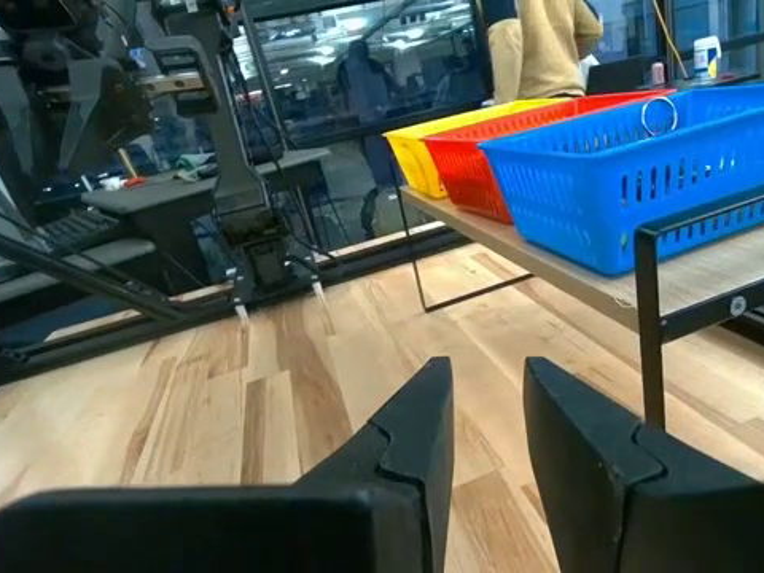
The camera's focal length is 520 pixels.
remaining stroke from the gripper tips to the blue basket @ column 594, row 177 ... 4.1 in
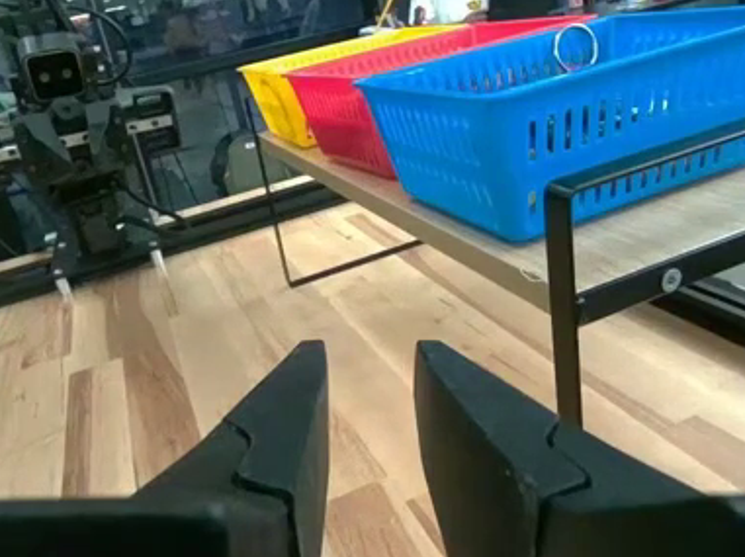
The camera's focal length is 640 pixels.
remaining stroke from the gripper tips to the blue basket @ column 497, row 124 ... 4.1 in
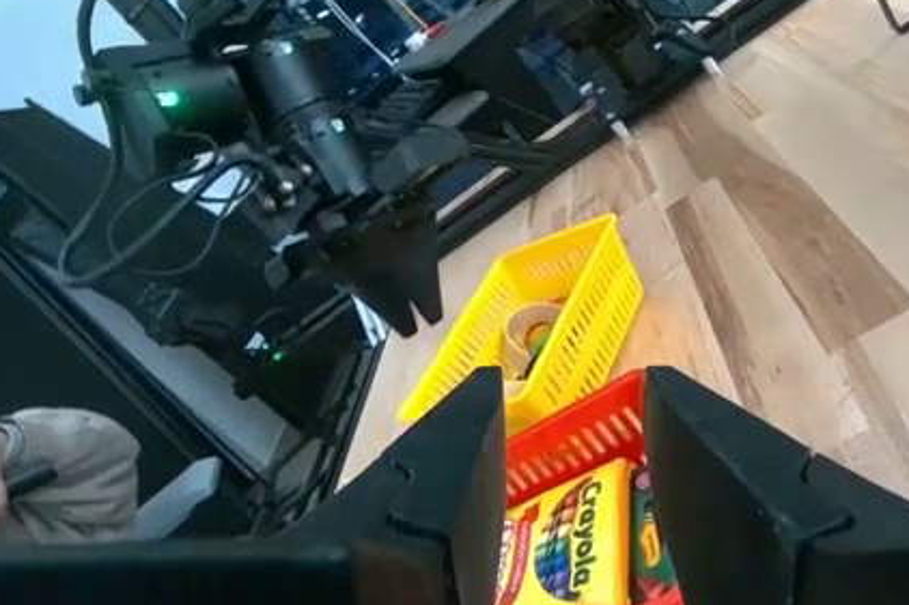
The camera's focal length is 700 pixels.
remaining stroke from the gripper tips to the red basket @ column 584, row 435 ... 6.7 in
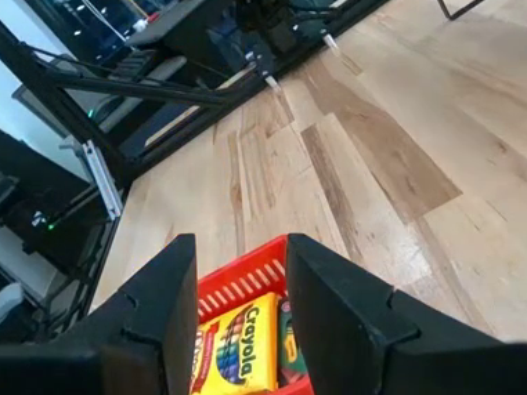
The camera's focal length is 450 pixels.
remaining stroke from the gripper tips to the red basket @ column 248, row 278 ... 6.6 in
